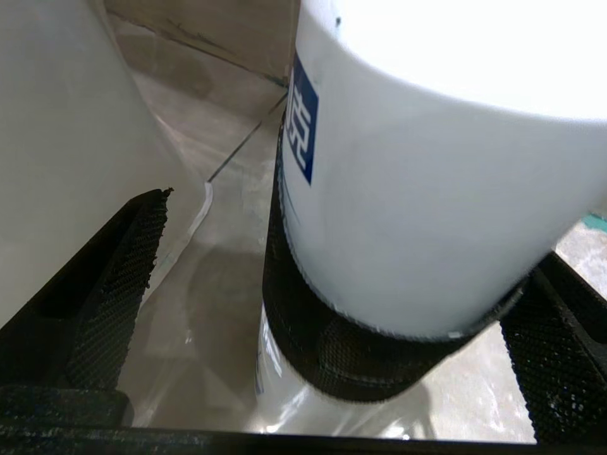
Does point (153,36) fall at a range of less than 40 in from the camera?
Yes.
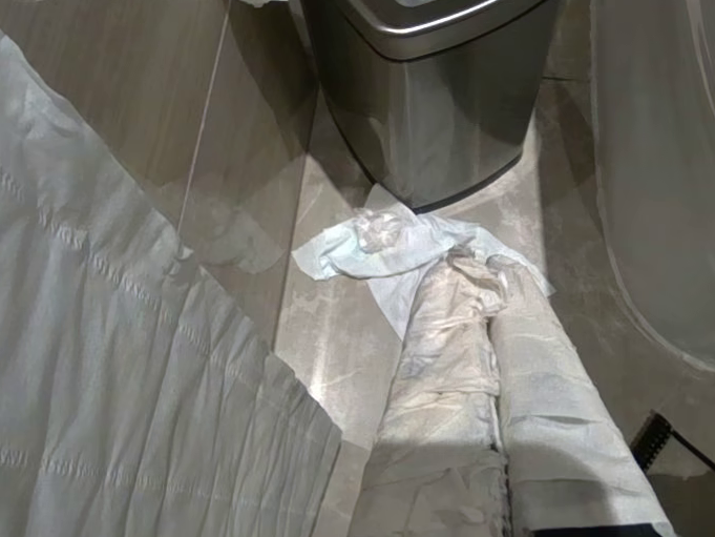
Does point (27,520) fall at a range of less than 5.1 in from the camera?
No.
